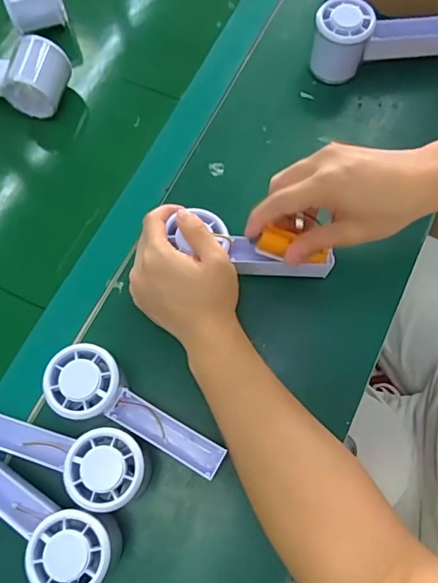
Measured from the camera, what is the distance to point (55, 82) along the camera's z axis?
19.59 inches

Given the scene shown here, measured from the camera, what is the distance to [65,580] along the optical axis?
1.001ft

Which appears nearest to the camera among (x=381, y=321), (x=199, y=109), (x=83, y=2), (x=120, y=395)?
(x=120, y=395)

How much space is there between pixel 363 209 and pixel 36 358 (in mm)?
328

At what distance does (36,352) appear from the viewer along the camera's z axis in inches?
17.86

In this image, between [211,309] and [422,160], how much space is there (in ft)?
0.626

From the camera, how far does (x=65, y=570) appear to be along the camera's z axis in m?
0.308

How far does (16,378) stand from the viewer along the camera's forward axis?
442 mm

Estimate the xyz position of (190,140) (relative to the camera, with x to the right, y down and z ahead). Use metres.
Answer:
(-0.030, -0.158, 0.505)

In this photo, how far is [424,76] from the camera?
0.543 meters

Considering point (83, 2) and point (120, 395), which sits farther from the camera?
point (83, 2)

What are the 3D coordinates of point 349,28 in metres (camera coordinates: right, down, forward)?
(0.125, -0.253, 0.475)

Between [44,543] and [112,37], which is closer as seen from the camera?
[44,543]

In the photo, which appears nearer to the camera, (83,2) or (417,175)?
(417,175)

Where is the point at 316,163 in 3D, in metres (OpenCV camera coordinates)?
(0.071, -0.093, 0.353)

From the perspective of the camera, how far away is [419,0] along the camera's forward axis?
54.3cm

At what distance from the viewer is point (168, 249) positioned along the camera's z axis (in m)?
0.364

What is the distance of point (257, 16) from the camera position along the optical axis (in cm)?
57.4

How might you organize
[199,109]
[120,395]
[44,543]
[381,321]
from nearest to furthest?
[44,543], [120,395], [381,321], [199,109]

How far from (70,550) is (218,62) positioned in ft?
1.621

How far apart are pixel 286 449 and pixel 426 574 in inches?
4.27

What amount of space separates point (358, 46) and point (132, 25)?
4.440ft

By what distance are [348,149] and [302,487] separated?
243 millimetres
